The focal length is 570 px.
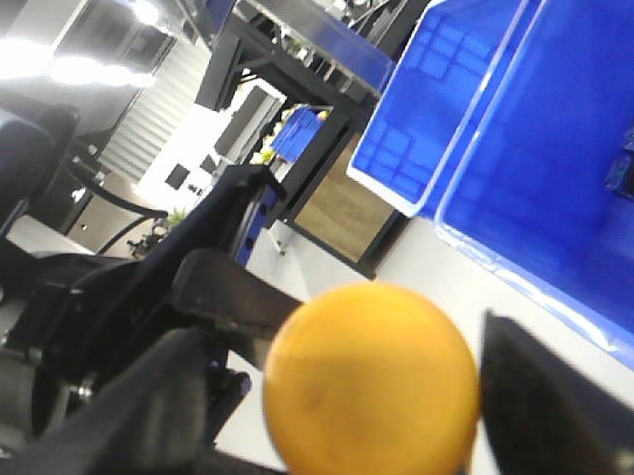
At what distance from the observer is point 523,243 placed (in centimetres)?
56.8

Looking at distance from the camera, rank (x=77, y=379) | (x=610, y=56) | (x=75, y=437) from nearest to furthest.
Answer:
(x=75, y=437), (x=77, y=379), (x=610, y=56)

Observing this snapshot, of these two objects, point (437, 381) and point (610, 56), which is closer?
point (437, 381)

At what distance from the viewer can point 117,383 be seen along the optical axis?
0.093 m

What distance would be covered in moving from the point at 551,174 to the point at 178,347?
0.526 m

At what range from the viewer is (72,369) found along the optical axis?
0.165 meters

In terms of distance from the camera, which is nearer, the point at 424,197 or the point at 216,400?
the point at 216,400

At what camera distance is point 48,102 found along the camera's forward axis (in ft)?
0.591

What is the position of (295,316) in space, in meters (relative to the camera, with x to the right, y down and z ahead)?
(-0.004, 0.015, 0.111)

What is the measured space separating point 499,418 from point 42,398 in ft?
0.420

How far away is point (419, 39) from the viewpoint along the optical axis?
3.105 ft

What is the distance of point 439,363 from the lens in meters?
0.101

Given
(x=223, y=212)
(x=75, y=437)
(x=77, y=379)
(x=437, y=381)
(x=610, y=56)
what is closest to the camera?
(x=75, y=437)

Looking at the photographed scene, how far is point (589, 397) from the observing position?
8.2 centimetres

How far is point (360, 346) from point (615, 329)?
0.793 feet

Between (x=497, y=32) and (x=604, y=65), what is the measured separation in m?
0.355

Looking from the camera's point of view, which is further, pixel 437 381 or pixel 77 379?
pixel 77 379

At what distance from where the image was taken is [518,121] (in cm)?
54.1

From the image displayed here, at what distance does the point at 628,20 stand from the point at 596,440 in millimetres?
578

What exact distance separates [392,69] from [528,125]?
48.5cm

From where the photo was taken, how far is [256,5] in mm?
940

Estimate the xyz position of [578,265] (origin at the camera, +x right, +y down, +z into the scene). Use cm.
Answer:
(26.2, 2.8, 57.7)

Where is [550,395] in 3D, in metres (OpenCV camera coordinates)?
(0.034, 0.023, 0.084)
